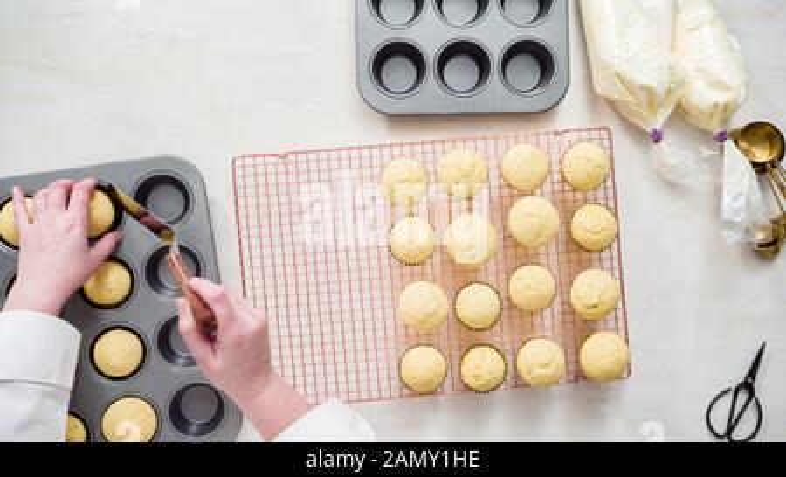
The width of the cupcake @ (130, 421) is 0.06 m.
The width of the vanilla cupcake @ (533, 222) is 0.06 m.
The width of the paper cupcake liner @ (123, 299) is 0.06 m.
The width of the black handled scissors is 0.06 m.
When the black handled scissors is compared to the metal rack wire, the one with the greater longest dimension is the metal rack wire.
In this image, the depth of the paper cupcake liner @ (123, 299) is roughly 1.30 m.
